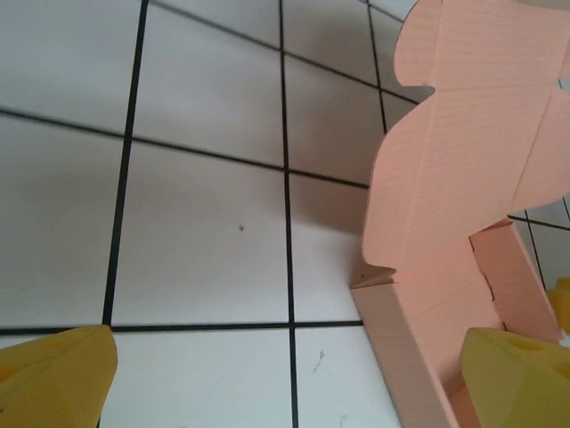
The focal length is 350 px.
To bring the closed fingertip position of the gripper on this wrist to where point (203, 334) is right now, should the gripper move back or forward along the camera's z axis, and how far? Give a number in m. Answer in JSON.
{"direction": "forward", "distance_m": 0.089}

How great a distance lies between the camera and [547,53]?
0.208m

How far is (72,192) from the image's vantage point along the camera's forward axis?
0.172 m

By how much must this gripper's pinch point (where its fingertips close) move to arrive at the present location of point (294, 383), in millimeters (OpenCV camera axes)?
(5, 61, 105)

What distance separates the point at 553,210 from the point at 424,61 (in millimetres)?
378

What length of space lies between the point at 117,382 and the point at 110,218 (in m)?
0.077

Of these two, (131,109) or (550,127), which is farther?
(550,127)

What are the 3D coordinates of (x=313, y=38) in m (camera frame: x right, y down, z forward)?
(0.025, -0.147, 0.291)

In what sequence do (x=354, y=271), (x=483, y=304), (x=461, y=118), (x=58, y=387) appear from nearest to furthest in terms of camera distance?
(x=58, y=387) < (x=461, y=118) < (x=354, y=271) < (x=483, y=304)

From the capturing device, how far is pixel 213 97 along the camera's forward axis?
0.227m

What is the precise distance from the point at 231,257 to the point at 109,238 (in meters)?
0.064

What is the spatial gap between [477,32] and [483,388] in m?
0.156

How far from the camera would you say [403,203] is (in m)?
0.179

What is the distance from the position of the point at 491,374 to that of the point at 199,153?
17.9 cm

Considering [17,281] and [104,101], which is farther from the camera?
[104,101]

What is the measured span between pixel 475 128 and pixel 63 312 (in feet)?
0.740

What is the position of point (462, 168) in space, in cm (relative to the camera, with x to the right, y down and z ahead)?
(10.2, -2.7, 19.8)

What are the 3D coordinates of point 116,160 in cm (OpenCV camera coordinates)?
(-8.9, -3.0, 18.6)

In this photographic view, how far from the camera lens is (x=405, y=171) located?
0.170 metres

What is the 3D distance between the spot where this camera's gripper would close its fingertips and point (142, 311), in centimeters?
10.6

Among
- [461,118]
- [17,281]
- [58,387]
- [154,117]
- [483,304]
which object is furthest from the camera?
[483,304]

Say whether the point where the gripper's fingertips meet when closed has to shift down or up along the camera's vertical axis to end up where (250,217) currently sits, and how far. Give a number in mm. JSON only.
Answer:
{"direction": "up", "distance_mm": 33}

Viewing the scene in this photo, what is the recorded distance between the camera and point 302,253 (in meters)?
0.226

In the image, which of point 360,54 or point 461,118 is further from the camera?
point 360,54

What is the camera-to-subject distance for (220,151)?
0.219 m

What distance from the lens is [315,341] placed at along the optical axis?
0.700 feet

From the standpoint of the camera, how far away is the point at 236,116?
232mm
